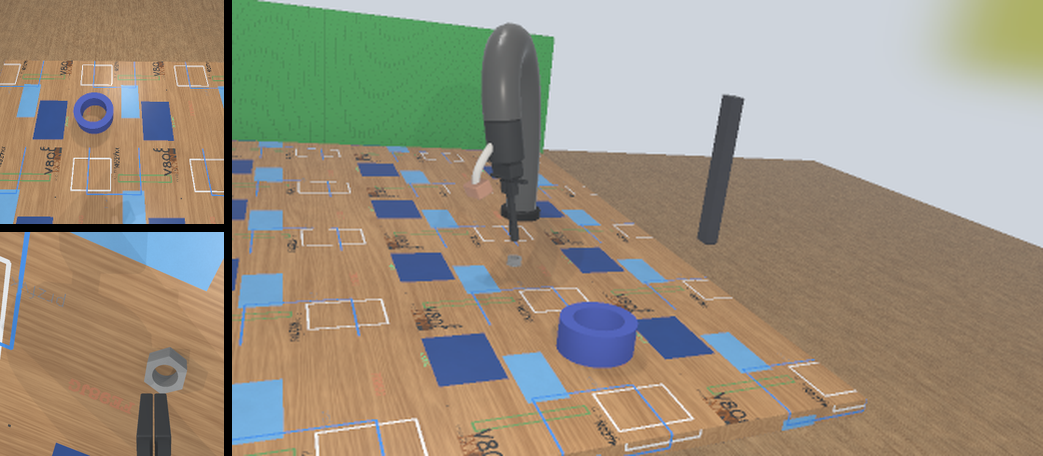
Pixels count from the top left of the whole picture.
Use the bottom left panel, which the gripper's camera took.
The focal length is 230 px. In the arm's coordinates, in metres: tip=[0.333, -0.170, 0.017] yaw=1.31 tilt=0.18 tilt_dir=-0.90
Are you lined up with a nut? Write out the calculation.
Nut: pixel (163, 380)
Spot straight below the gripper: (161, 357)
Error right in the picture ~ 0.002 m
Error up in the picture ~ -0.014 m
Picture right, in the arm's axes = (cos(yaw), sin(yaw)) = (cos(1.31), sin(1.31)) = (0.258, 0.966)
Picture up, in the arm's axes = (-sin(yaw), cos(yaw)) = (-0.966, 0.258)
Move = error right * picture right + error up * picture up = 0.002 * (0.258, 0.966) + (-0.014) * (-0.966, 0.258) = (0.014, -0.002) m
Target = tip + move = (0.333, -0.170) + (0.014, -0.002) = (0.347, -0.172) m
Length of the move = sqrt(0.014**2 + (-0.002)**2) = 0.014 m
Lined up (within 0.02 m)? 0.014 < 0.02, so yes
